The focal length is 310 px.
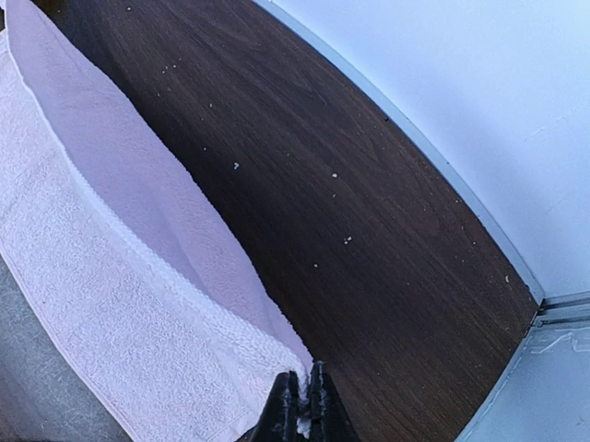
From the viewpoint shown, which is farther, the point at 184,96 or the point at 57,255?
the point at 184,96

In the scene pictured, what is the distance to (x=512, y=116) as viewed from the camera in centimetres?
23.1

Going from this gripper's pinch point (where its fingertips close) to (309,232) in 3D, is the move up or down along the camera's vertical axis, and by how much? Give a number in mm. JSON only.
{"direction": "up", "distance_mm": 44}

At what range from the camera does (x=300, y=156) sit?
27.3 cm

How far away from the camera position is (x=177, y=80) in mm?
274

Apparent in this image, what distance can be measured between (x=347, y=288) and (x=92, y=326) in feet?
0.673

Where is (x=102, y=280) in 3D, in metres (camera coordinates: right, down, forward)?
(-0.153, 0.048, 0.207)

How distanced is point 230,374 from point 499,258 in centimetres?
28.4

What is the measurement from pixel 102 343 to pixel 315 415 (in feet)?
0.673

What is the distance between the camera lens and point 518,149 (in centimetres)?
24.4

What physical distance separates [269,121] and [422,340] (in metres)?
0.240

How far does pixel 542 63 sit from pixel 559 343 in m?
0.310

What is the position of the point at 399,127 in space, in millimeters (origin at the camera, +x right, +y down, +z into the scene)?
(105, -96, 307)

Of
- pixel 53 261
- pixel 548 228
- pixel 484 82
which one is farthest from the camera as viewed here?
pixel 548 228

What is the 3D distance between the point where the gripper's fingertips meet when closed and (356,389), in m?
0.158

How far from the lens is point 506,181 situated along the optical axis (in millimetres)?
276

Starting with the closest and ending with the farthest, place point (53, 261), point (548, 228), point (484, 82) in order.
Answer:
point (53, 261)
point (484, 82)
point (548, 228)

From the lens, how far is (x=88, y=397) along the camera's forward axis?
0.177 m

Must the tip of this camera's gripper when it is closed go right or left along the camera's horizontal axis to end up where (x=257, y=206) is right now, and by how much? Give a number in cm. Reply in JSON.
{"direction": "left", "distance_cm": 3.5}

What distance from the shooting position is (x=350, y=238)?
0.258m

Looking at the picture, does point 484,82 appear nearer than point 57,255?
No

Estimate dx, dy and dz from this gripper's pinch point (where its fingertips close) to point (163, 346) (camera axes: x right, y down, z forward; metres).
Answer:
(-0.102, 0.040, 0.112)

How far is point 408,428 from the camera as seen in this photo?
0.710 ft

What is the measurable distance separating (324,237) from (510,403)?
286 millimetres

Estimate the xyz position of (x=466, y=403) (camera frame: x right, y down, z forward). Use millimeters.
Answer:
(159, 175, 231)

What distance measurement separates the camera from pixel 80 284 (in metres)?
0.202

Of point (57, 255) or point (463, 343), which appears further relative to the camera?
point (463, 343)
